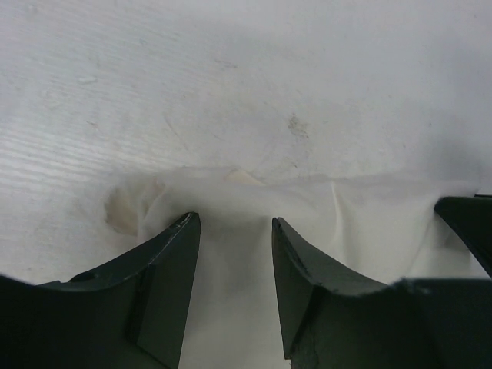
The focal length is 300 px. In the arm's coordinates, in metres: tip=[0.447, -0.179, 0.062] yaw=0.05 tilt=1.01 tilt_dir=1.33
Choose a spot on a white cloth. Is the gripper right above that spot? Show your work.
White cloth: pixel (369, 223)
Going straight down, the gripper lands at: (213, 219)
Gap right in the image ≈ 0.113 m
Gap up in the image ≈ -0.004 m
Image right, in the arm's axes = (cos(yaw), sin(yaw)) = (cos(0.05), sin(0.05)) = (0.999, 0.050)
Image up, in the arm's axes = (-sin(yaw), cos(yaw)) = (-0.050, 0.999)
Move = gap right * image right + gap up * image up = 0.113 * (0.999, 0.050) + (-0.004) * (-0.050, 0.999) = (0.113, 0.002) m
Goal = tip + move = (0.447, -0.179) + (0.113, 0.002) = (0.560, -0.177) m
Distance to move = sqrt(0.113^2 + 0.002^2) = 0.113 m
Lined up (within 0.02 m)? 0.113 >= 0.02, so no
